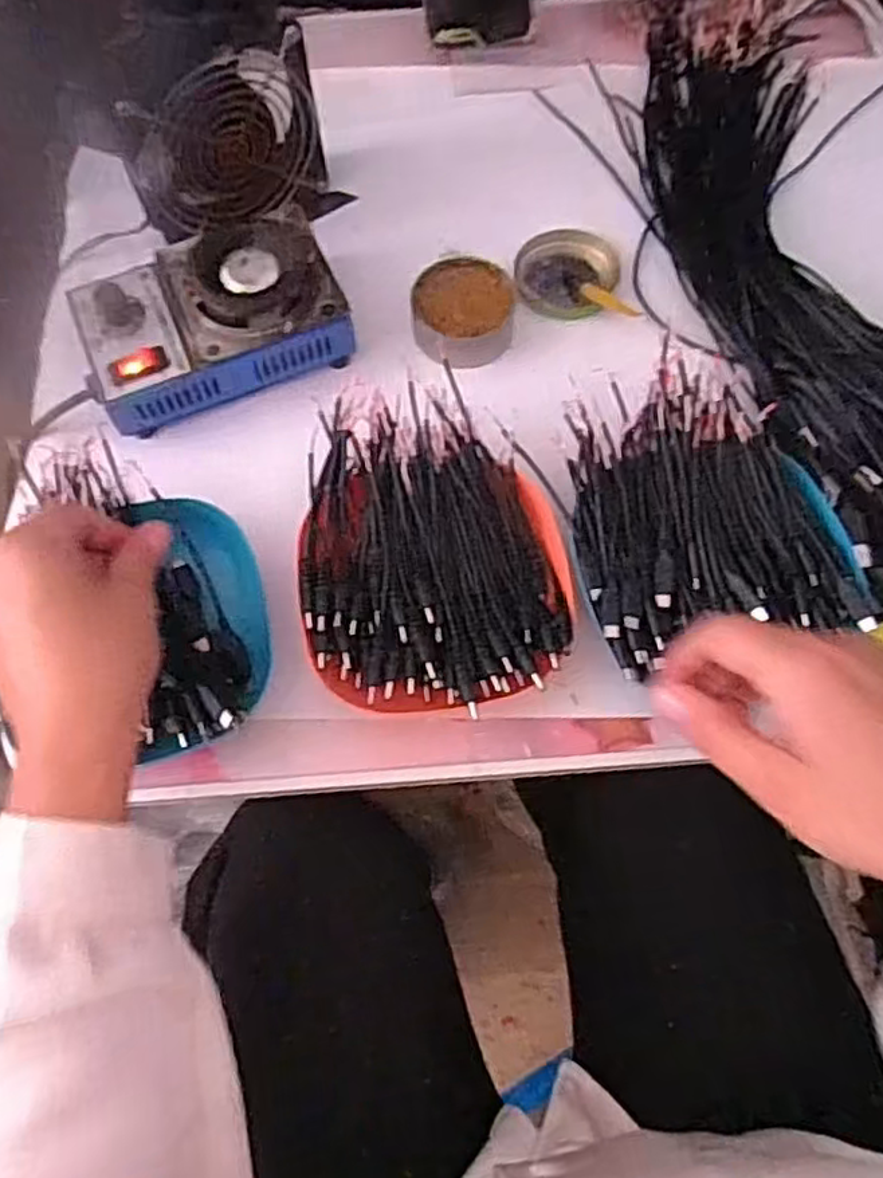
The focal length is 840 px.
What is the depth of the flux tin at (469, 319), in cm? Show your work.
Endpoints: (462, 256), (462, 369)
True span ≈ 7.0 cm
Apparent span = 369 - 256 = 113 px
Depth = focal length * true span / apparent span = 840 * 7.0 / 113 = 52.0 cm
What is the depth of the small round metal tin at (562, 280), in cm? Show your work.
Endpoints: (513, 274), (620, 274)
True span ≈ 7.0 cm
Apparent span = 620 - 513 = 107 px
Depth = focal length * true span / apparent span = 840 * 7.0 / 107 = 55.0 cm
